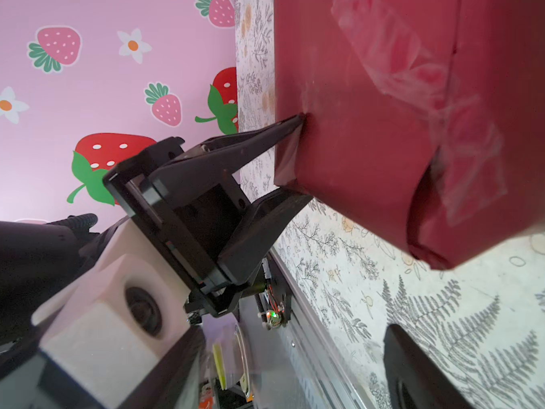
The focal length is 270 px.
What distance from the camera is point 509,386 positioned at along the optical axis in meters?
0.130

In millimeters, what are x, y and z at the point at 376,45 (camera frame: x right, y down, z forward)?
(34, -48, 81)

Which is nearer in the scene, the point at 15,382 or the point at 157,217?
the point at 15,382

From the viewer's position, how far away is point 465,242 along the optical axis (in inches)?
2.70

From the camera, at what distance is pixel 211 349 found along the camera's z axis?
82.0 centimetres

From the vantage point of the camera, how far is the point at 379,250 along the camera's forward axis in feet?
0.697

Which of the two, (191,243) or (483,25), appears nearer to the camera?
(483,25)

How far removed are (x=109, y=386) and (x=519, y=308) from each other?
165 millimetres

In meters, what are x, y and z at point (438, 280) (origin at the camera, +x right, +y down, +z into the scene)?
(0.103, 0.043, 0.161)

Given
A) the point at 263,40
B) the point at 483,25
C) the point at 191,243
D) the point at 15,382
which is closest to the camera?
the point at 483,25

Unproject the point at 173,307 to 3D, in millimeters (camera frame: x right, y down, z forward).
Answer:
(-36, 36, 108)

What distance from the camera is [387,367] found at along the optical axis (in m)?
0.093

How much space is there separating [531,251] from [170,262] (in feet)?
0.588

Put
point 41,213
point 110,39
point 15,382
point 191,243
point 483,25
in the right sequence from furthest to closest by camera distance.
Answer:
point 41,213, point 110,39, point 191,243, point 15,382, point 483,25

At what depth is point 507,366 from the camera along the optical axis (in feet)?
0.425

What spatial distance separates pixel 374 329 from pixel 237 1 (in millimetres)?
589

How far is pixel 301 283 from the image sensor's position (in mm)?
382

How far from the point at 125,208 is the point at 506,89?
165 millimetres

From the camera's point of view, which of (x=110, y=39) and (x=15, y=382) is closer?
(x=15, y=382)

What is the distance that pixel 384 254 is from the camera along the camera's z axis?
206mm

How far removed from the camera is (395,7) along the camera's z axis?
0.071 meters

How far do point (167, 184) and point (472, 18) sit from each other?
0.435 ft

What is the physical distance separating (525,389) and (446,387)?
0.105 m
